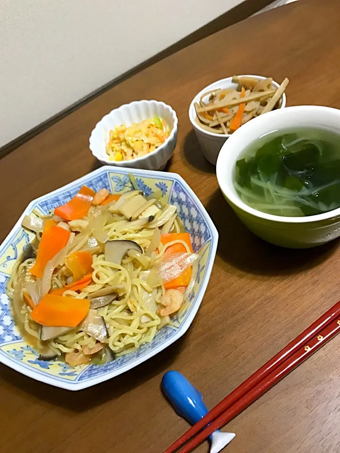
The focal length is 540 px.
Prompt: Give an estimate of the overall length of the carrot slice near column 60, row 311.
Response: 1.9 in end to end.

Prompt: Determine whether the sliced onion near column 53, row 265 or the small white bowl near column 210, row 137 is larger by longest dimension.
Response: Going with the small white bowl.

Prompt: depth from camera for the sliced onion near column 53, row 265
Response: Close to 18.7 in.

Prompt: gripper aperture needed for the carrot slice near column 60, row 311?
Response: I'd put it at 1.0 in.

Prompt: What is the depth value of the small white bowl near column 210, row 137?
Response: About 20.0 in from the camera.

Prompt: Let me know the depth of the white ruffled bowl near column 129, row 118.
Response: Estimated at 23.9 in.

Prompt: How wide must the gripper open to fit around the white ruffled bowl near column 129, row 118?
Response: 3.7 in, roughly.

